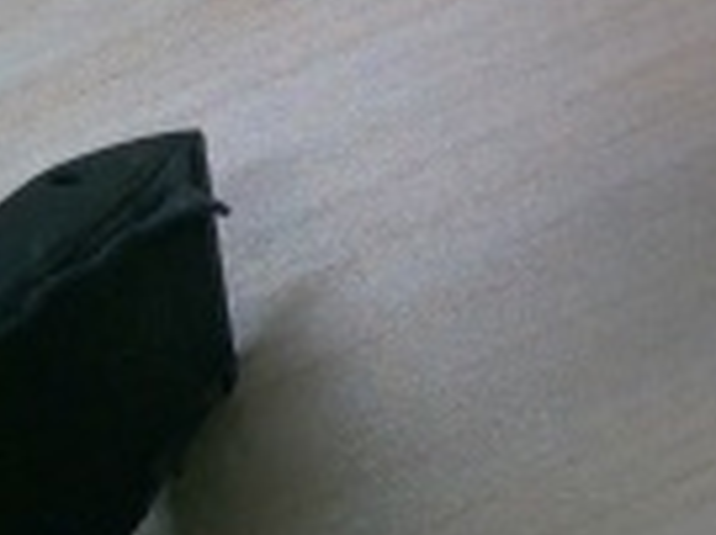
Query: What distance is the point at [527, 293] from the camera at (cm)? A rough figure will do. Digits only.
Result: 11
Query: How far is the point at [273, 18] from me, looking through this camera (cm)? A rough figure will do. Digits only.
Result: 12
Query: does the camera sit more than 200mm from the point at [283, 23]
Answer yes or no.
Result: no
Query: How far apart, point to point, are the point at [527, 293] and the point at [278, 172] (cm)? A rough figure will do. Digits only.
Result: 3
